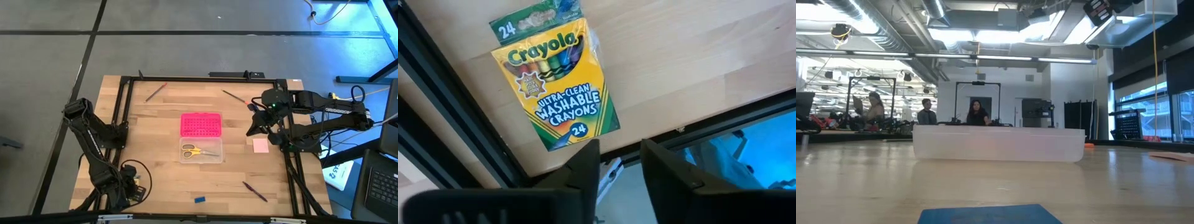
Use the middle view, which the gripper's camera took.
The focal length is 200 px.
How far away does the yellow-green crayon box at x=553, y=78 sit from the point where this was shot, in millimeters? About 154 millimeters.
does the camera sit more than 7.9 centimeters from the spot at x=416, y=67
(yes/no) Yes.
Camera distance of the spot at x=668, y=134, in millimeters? About 227 millimeters.
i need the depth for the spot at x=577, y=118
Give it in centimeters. About 17.2 centimeters.
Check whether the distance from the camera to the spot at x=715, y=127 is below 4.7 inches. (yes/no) No.
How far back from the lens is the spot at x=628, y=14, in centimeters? About 16.4 centimeters.
